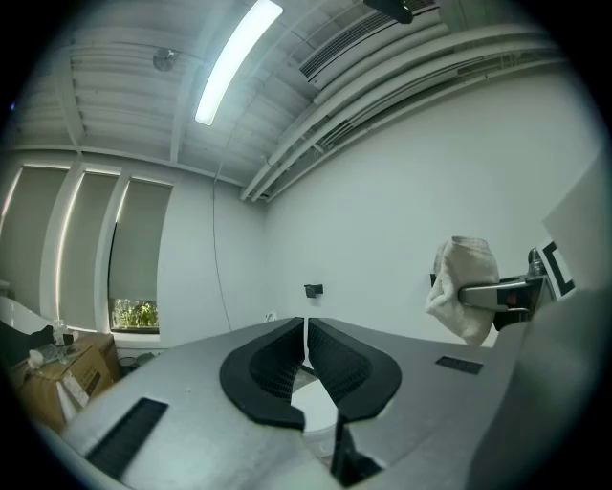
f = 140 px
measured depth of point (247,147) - 180.3cm
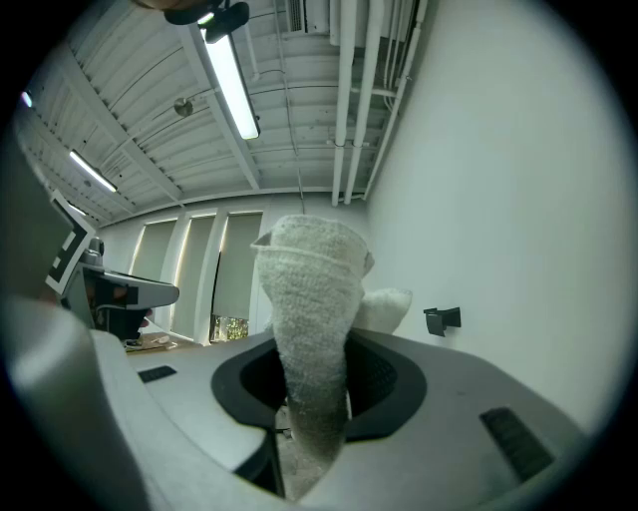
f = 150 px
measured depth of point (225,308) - 200.1cm
